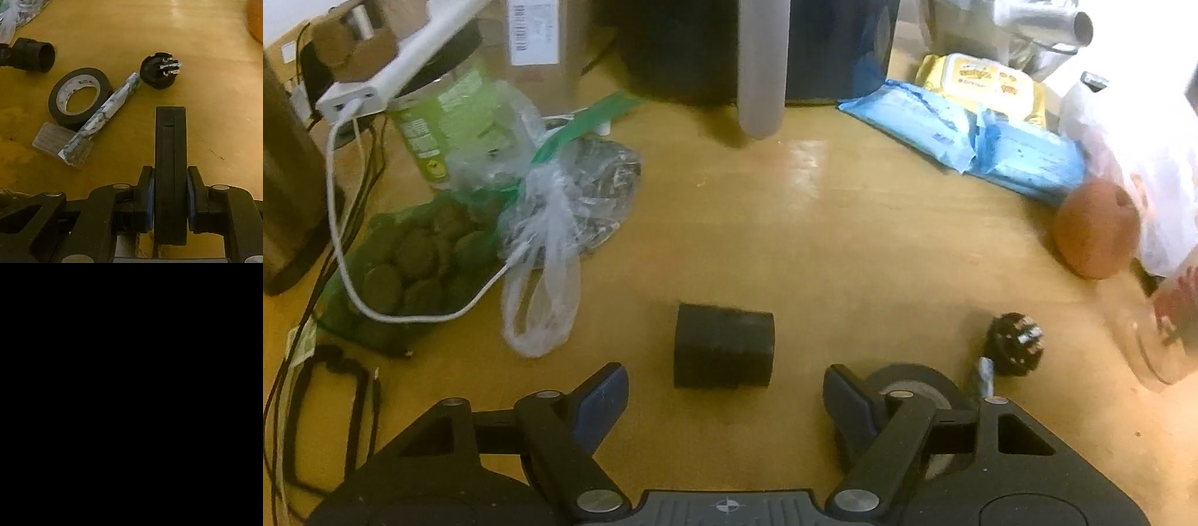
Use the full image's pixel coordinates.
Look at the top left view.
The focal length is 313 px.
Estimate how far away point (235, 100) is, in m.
0.311
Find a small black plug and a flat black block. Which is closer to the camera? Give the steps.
Small black plug: at (158, 69), depth ≈ 32.4 cm
Flat black block: at (170, 143), depth ≈ 13.1 cm
Depths: 13.1 < 32.4
Closer: flat black block
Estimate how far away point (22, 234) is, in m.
0.064
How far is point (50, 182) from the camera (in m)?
0.295
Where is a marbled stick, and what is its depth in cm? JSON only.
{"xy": [102, 116], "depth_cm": 30.3}
